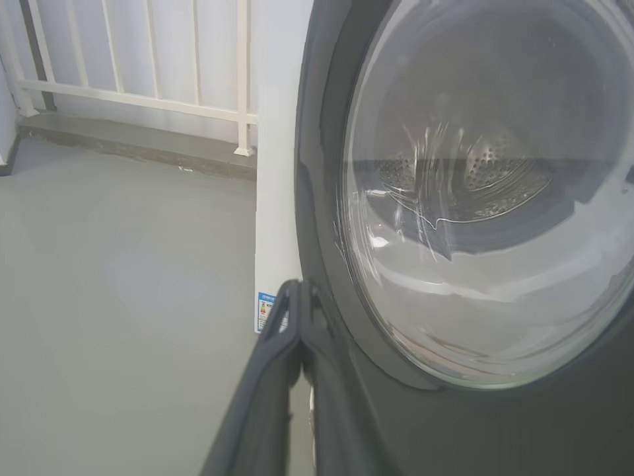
Operator: Need depth of pixel x=85, y=299 from the camera. [meters]
Robot: 0.660 meters
Operator: How long would a straight line from pixel x=541, y=148 to pixel x=85, y=299 be in meters?
Robot: 0.843 meters
Operator: how far away is pixel x=150, y=99 from the camera in this shot
[meters]
Robot: 1.238 meters
Operator: Compute the norm of the vector from pixel x=528, y=32 to pixel x=59, y=46. [meters]
Robot: 1.609 meters
